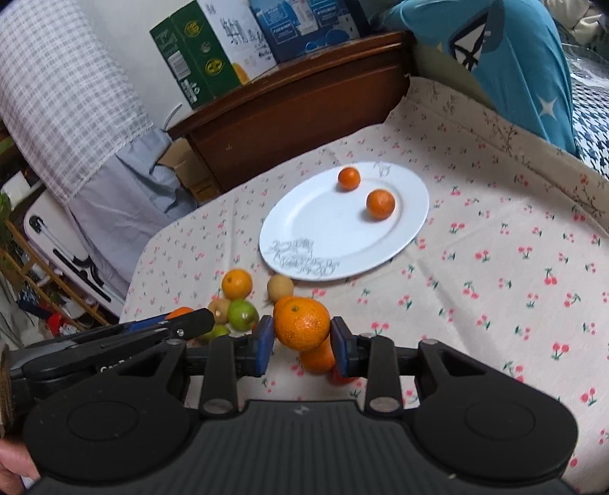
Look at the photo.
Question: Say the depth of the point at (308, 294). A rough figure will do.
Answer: Looks like 11 in.

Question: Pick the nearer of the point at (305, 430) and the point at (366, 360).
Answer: It looks like the point at (305, 430) is nearer.

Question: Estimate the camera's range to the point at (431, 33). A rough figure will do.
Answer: Looks like 11 in.

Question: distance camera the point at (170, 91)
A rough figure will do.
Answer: The camera is 30 in from the point at (170, 91).

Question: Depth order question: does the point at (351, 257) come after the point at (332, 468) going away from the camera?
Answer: Yes

